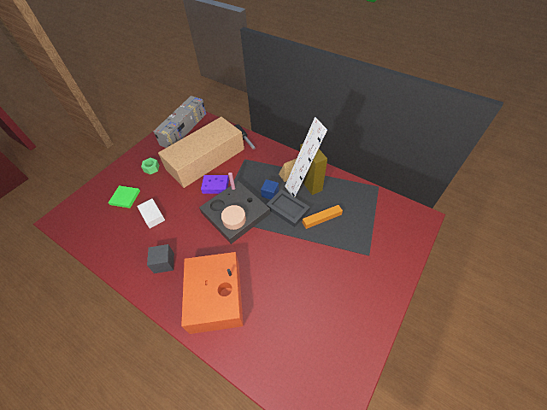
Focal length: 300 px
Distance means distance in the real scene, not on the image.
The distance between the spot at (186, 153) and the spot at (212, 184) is 10 centimeters.
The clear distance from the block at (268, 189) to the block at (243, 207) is 2 centimeters.
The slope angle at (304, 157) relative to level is 69 degrees.
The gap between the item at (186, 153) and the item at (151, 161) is 2 centimeters.
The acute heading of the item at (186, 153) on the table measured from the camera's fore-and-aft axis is 50 degrees.
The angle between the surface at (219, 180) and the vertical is 89 degrees.
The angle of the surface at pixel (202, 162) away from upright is 0 degrees.
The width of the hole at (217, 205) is 3 centimeters.
